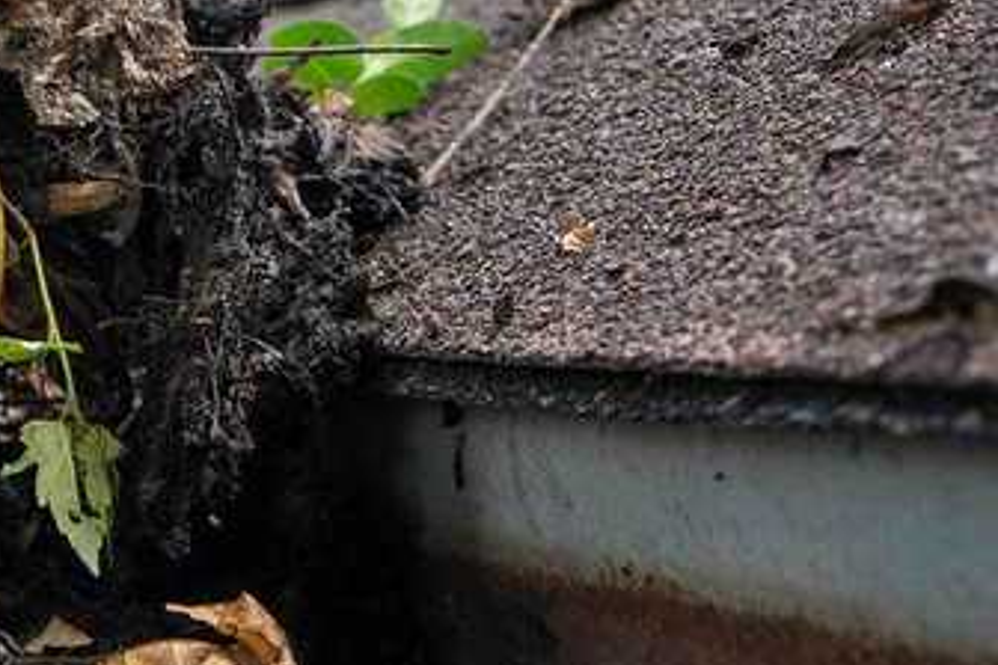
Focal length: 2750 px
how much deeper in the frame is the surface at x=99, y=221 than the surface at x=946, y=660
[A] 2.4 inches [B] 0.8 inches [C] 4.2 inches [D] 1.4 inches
[C] 4.2 inches
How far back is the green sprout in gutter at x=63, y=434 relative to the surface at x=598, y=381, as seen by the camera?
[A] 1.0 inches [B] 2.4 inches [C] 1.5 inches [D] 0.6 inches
[B] 2.4 inches
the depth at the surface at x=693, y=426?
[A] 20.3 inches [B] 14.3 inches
[B] 14.3 inches
